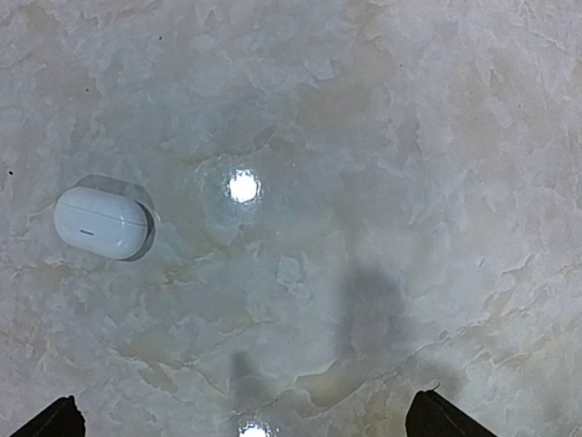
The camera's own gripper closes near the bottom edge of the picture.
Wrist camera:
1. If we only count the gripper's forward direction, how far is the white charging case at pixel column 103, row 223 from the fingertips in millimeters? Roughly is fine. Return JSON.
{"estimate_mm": 150}
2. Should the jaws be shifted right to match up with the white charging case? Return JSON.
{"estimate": false}
